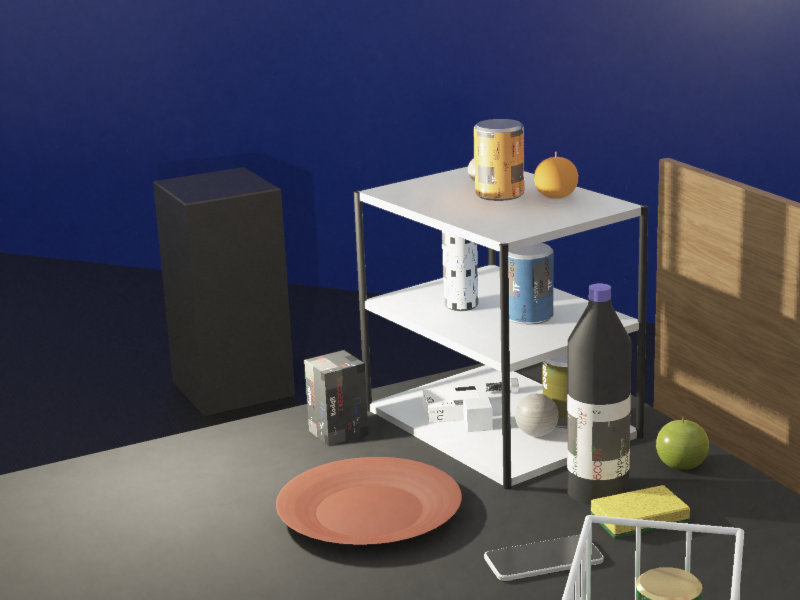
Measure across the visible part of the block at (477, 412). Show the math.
Real size ≈ 5.0 cm
Edge pixels: (477, 398), (479, 430)
Size in pixels = √((479 - 477)² + (430 - 398)²) = 32 px
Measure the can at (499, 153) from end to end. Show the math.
Real size ≈ 12.1 cm
Edge pixels: (499, 119), (499, 200)
Size in pixels = 200 - 119 = 81 px
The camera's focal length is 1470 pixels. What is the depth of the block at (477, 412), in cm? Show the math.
Depth = focal length × real size / size in pixels = 1470 × 5.0 / 32 = 229.7 cm
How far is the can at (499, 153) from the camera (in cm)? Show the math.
Depth = focal length × real size / size in pixels = 1470 × 12.1 / 81 = 219.6 cm
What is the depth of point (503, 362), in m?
2.054
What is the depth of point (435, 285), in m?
2.390
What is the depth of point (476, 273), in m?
2.263
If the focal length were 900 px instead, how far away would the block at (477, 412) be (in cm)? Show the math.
Depth = focal length × real size / size in pixels = 900 × 5.0 / 32 = 140.6 cm
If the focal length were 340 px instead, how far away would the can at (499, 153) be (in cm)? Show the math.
Depth = focal length × real size / size in pixels = 340 × 12.1 / 81 = 50.8 cm
